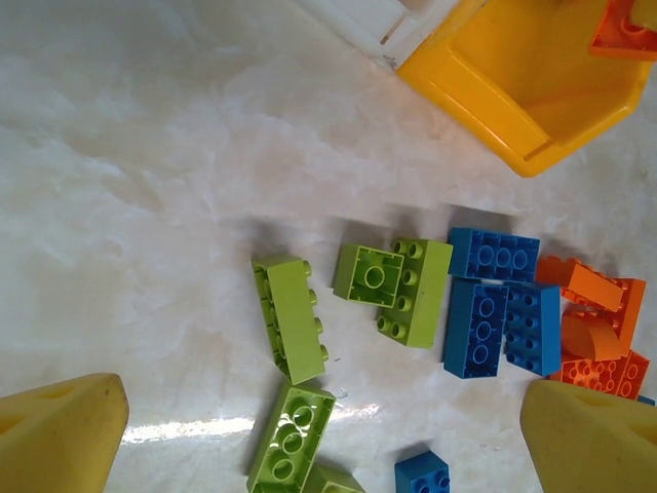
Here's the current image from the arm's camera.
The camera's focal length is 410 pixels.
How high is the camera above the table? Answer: The camera is at 22.1 cm.
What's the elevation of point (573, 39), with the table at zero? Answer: Its height is 2.6 cm.
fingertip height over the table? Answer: The tips are 13.9 cm up.
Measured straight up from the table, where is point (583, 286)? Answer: Its height is 3.1 cm.
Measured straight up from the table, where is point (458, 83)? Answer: Its height is 4.0 cm.
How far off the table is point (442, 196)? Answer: Its height is 0.0 cm.
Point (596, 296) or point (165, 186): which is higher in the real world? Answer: Point (596, 296) is higher.
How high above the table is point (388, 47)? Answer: Its height is 3.6 cm.
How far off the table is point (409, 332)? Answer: It's 3.2 cm up.
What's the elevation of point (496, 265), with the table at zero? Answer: Its height is 2.1 cm.
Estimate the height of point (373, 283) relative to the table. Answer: It's 2.0 cm up.
